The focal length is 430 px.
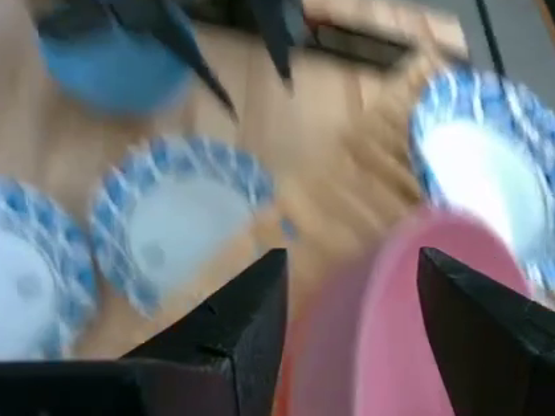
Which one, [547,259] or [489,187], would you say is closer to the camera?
[547,259]

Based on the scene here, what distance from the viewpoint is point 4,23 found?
0.50m

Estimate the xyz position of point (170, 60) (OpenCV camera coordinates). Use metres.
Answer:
(-0.118, -0.165, 0.490)

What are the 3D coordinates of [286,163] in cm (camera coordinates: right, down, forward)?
(1.3, -5.4, 52.3)

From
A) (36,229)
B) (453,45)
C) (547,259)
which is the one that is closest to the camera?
(547,259)

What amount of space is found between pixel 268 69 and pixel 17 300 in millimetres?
392

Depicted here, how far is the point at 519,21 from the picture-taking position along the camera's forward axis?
2719mm

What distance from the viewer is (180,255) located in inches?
17.10

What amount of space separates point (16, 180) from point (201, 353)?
17.08 inches

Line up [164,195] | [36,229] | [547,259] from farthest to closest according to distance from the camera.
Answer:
1. [164,195]
2. [36,229]
3. [547,259]

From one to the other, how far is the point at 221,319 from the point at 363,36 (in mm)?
678

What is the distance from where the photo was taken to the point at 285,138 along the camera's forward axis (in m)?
0.54

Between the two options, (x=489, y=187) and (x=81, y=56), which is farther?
(x=81, y=56)

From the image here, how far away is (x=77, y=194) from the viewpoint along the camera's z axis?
43.4 cm

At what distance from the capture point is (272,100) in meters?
0.56

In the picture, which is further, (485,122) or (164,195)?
(164,195)

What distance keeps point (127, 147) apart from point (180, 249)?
0.13 meters

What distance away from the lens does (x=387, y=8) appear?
2.407 ft

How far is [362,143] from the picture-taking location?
34.2cm

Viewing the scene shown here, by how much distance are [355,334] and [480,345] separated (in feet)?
0.28

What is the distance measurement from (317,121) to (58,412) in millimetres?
553

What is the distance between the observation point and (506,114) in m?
0.36

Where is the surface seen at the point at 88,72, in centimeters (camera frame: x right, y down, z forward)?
(-19.6, -14.2, 46.7)
